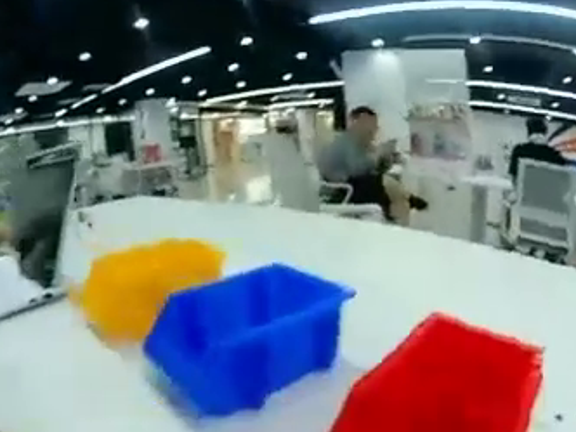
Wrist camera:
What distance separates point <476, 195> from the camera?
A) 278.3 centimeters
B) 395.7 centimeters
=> A
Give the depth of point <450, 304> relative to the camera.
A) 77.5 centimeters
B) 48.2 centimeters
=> B
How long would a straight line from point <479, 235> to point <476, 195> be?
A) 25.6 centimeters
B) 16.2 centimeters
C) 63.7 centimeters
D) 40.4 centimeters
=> D
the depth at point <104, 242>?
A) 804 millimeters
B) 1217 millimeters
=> A
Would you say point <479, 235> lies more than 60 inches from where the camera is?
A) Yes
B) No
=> A
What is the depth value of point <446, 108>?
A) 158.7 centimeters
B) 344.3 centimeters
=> B
